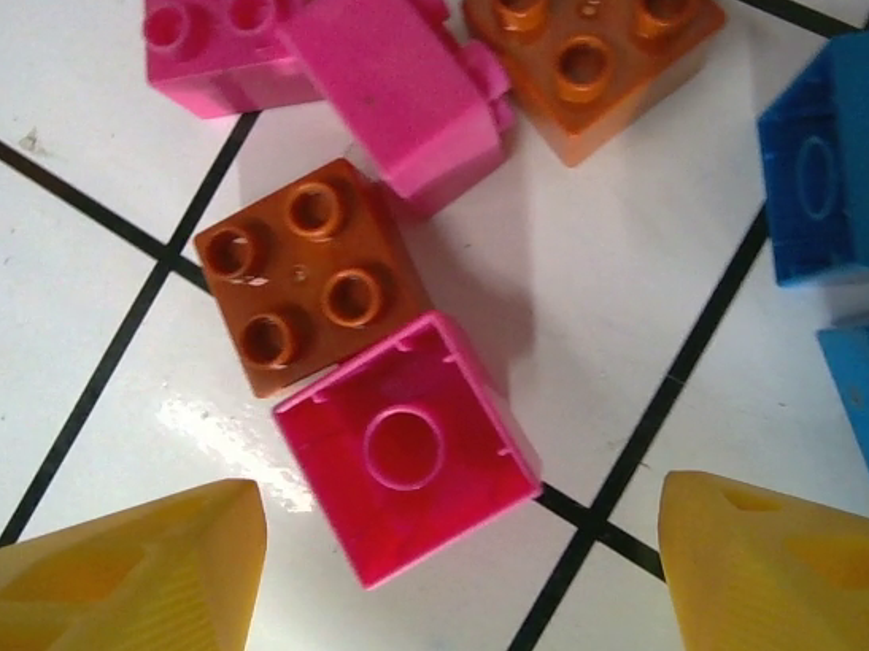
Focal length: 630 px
If the picture were mirrored vertically, on which side of the small blue plastic brick at <855, 137> would the orange-brown brick at <312, 278> show up, right or left?
Left.

If I tell you to grab whichever is farther left in the image, which do you take, the small blue plastic brick at <855, 137> or the orange-brown brick at <312, 278>?
The orange-brown brick.

